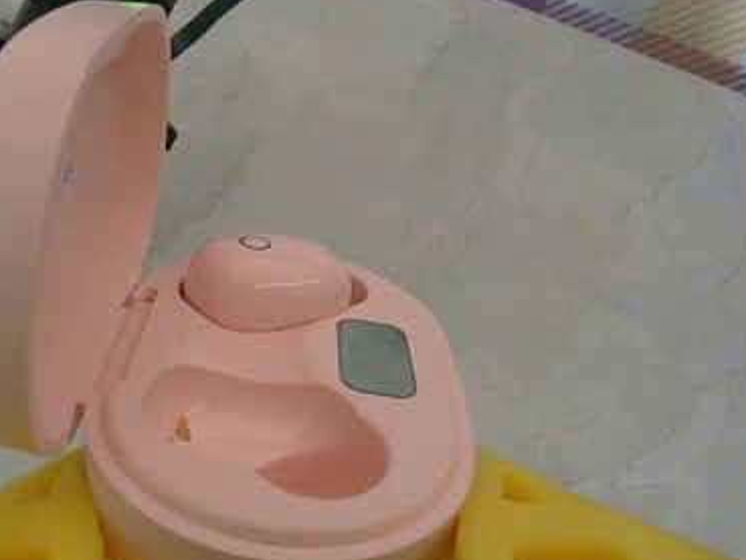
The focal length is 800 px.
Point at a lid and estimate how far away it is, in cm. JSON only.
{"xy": [55, 170], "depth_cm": 5.9}
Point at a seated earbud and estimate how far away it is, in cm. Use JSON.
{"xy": [253, 284], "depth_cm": 9.4}
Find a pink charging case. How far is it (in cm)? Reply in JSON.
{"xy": [290, 510], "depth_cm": 6.5}
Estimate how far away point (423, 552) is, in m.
0.068
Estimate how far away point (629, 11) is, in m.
0.711
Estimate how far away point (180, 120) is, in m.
0.506
